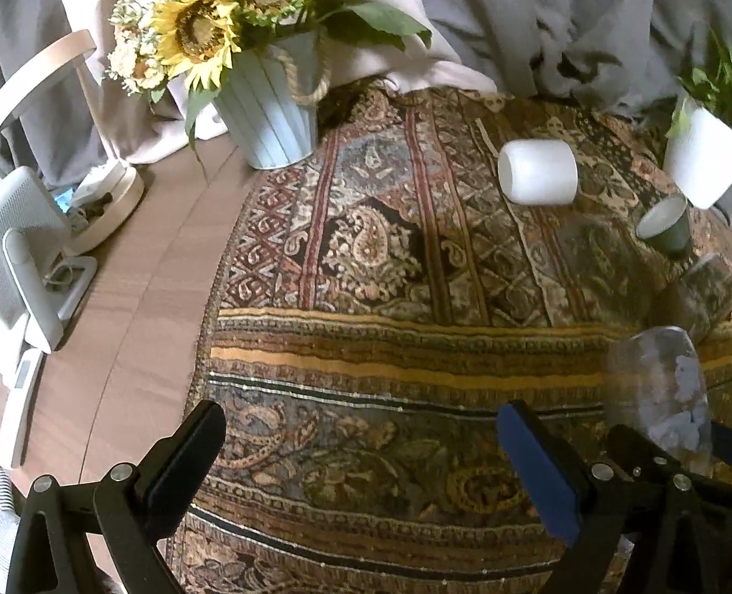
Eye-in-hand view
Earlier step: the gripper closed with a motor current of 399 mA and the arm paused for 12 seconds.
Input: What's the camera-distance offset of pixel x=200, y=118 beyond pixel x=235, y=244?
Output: ~0.148 meters
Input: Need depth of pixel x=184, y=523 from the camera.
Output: ~0.160 meters
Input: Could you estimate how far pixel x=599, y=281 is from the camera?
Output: ~0.240 meters
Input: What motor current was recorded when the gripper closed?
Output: 399 mA
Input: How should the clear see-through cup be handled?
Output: Grip it gently around its sides so that it doesn't crack or slip.
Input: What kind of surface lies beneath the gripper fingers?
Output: A patterned woven cloth
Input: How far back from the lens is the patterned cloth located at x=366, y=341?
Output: ~0.232 meters
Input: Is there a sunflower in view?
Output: Yes, there is a yellow sunflower in the bucket.
